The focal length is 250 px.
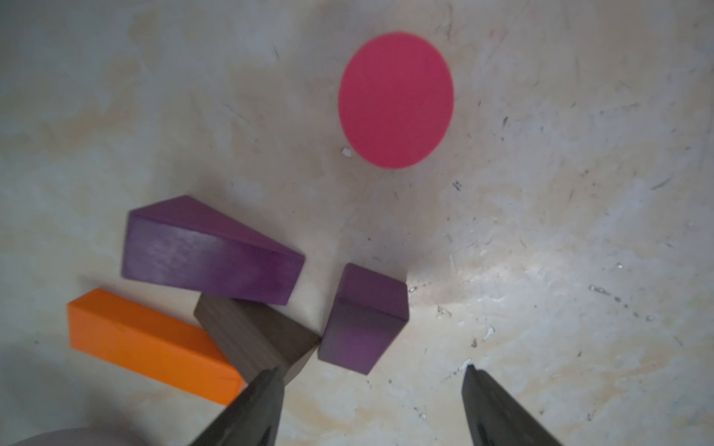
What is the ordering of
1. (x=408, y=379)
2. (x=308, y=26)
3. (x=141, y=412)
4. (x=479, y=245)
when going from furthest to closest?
(x=141, y=412) > (x=408, y=379) > (x=479, y=245) > (x=308, y=26)

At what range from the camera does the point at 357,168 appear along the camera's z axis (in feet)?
0.324

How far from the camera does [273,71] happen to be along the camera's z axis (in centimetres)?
8.9

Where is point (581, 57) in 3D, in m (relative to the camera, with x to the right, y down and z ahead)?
(0.070, -0.054, 0.081)

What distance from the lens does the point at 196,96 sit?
0.094 meters

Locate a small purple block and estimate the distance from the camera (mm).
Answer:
[364, 318], 96 mm

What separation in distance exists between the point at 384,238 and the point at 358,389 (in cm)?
8.7

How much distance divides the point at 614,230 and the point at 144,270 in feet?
0.609

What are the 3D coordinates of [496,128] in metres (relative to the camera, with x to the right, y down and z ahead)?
(0.047, -0.036, 0.090)

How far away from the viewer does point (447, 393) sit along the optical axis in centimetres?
13.6

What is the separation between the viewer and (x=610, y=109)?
8.5 centimetres

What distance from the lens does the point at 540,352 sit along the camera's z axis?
122mm

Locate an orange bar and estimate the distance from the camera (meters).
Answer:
(151, 347), 0.125 meters

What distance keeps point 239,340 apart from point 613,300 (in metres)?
0.169

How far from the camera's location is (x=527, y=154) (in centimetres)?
9.2

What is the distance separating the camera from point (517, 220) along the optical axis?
0.329 ft

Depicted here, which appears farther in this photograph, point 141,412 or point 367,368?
point 141,412

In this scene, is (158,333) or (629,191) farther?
(158,333)

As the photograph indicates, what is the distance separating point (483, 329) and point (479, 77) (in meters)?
0.100
